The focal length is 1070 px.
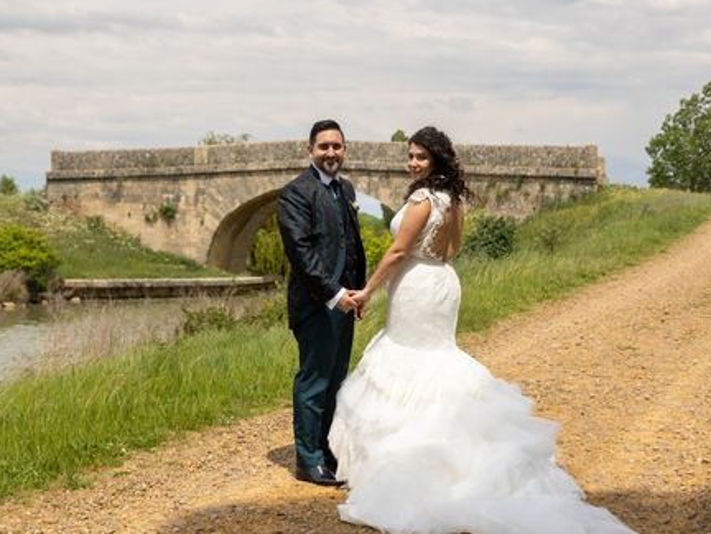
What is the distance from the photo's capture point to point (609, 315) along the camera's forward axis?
459 inches

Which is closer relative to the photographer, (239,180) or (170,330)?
(170,330)

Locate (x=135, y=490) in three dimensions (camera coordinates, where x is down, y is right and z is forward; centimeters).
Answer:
(118, -116, 565)

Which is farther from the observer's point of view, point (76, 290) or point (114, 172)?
point (114, 172)

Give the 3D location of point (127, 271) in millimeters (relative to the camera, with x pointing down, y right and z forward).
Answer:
(128, -7020, 32744)

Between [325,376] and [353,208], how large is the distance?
3.10ft

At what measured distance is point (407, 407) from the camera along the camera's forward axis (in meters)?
5.37

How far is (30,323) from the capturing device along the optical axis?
24.4m

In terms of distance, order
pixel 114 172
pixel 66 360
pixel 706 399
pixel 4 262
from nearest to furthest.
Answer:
1. pixel 706 399
2. pixel 66 360
3. pixel 4 262
4. pixel 114 172

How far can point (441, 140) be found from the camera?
223 inches

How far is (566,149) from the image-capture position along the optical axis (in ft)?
91.4

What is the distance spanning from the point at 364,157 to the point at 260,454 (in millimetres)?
24706

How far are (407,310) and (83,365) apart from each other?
3.66 metres

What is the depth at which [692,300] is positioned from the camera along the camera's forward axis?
12.5 m

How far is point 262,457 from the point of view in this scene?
629 cm

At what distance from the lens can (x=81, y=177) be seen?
36495 mm

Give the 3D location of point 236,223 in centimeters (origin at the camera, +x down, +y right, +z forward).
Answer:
(-147, -401, 3587)

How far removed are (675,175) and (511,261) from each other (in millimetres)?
34415

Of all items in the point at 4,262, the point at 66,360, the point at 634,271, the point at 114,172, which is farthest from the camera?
the point at 114,172

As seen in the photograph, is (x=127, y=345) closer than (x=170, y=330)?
Yes

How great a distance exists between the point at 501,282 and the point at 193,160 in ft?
74.3

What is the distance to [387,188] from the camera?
1195 inches

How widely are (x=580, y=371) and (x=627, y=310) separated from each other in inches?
134
